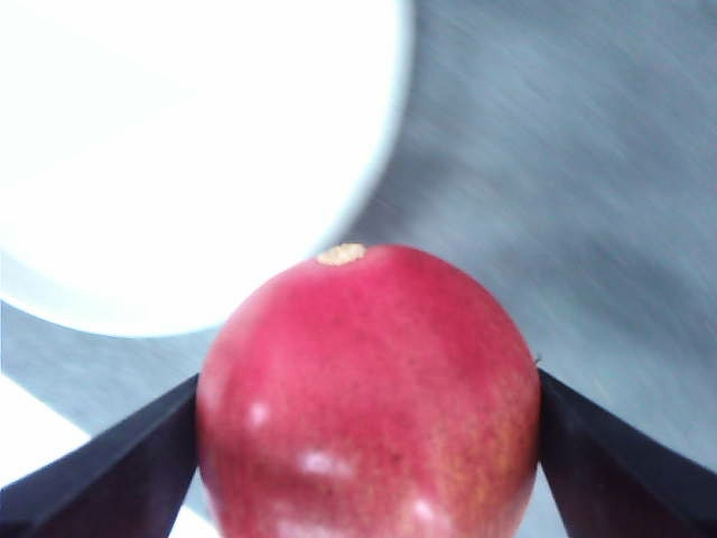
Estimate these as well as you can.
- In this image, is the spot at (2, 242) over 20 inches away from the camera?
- no
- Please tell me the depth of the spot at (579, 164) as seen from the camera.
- roughly 7 inches
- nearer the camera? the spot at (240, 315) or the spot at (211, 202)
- the spot at (240, 315)
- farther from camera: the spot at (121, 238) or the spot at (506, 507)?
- the spot at (121, 238)
